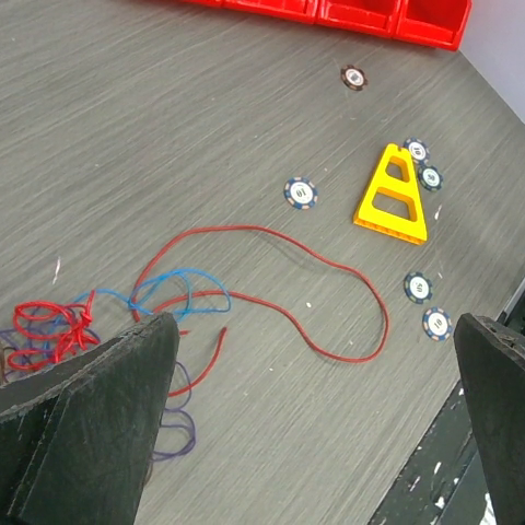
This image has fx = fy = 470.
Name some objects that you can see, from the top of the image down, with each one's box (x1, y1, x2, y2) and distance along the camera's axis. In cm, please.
1. poker chip: [340, 66, 369, 91]; 64.9 cm
2. poker chip: [404, 138, 430, 165]; 65.4 cm
3. yellow plastic triangle: [353, 144, 428, 245]; 58.4 cm
4. poker chip: [418, 166, 443, 191]; 64.7 cm
5. poker chip: [284, 177, 317, 210]; 55.0 cm
6. blue string: [73, 268, 232, 323]; 44.6 cm
7. poker chip: [404, 272, 433, 304]; 57.6 cm
8. red string: [7, 291, 100, 372]; 41.0 cm
9. poker chip: [422, 307, 453, 341]; 56.9 cm

